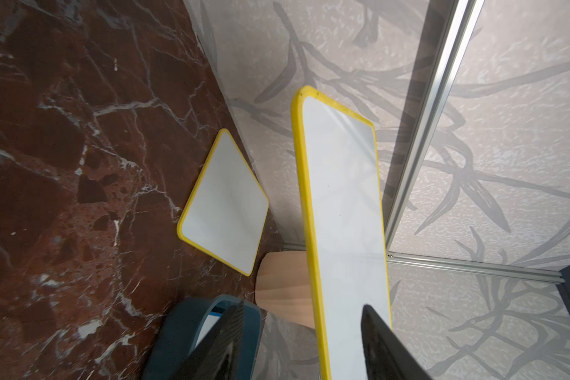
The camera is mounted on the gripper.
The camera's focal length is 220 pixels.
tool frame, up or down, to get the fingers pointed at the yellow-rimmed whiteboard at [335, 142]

Up.

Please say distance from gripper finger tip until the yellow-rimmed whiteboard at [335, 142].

11.2 centimetres.

